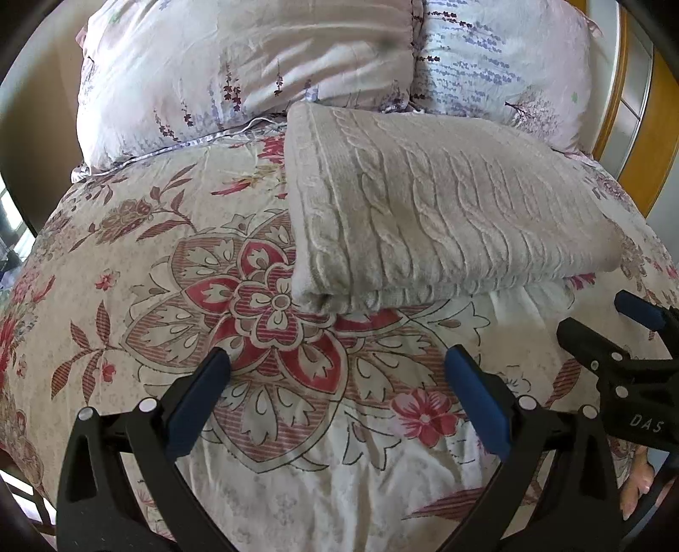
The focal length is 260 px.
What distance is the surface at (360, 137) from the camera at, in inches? Approx. 5.2in.
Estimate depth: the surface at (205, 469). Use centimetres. Approx. 7.3cm.
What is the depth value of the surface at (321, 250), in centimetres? Approx. 10.0cm.
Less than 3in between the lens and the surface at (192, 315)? No.
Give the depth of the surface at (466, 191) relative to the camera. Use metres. Approx. 0.125m.
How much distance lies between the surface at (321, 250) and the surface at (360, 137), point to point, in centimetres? Approx. 7.8cm.
